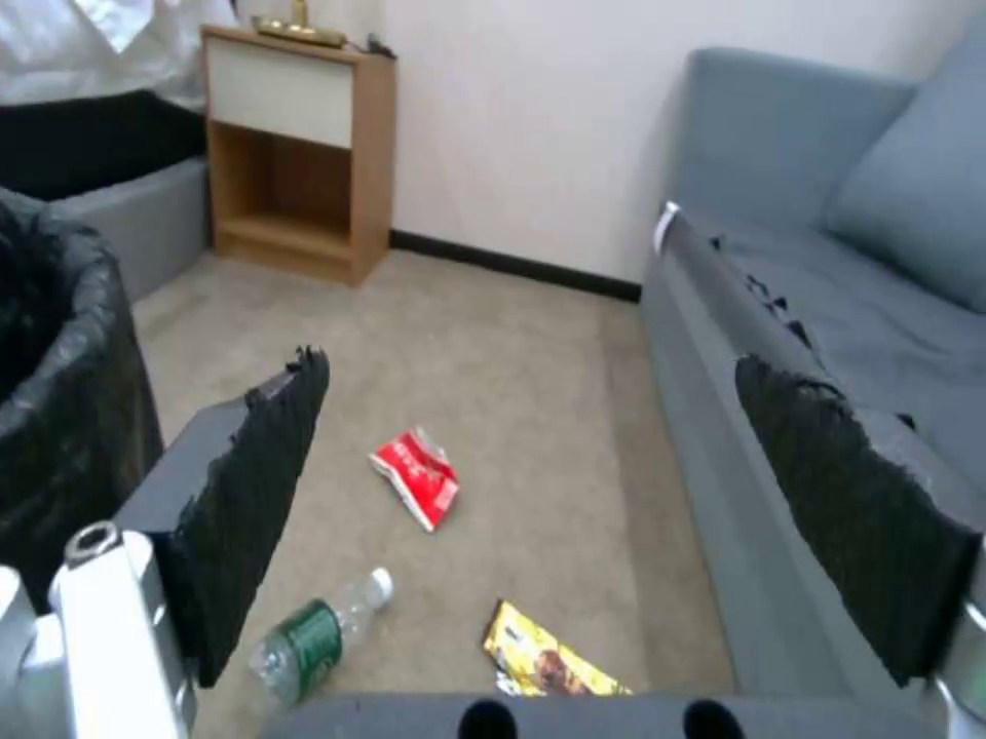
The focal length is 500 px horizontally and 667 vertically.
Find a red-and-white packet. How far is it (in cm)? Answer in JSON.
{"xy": [416, 492], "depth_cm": 77.2}
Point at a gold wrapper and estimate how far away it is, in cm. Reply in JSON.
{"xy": [544, 661], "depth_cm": 58.7}
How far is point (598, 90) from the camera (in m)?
1.446
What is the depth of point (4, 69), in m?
0.812
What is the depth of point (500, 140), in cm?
152.2
